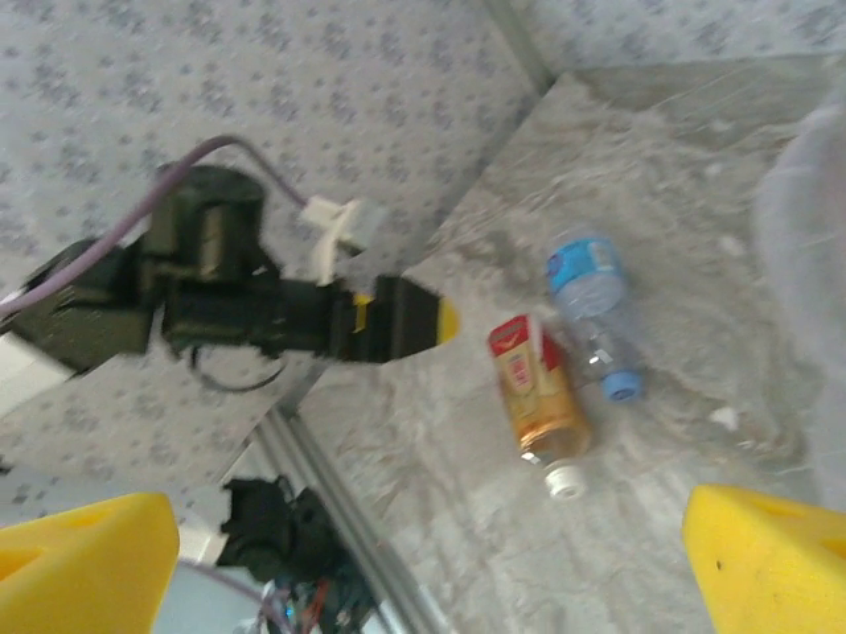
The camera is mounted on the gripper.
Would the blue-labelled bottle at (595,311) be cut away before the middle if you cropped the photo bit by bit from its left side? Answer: no
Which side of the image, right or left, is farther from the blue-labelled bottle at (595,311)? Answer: left
